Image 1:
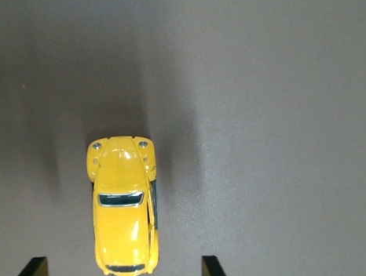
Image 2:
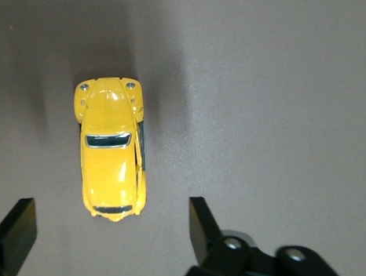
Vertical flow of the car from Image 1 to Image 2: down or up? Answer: Up
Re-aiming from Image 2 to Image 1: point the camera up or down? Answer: Up
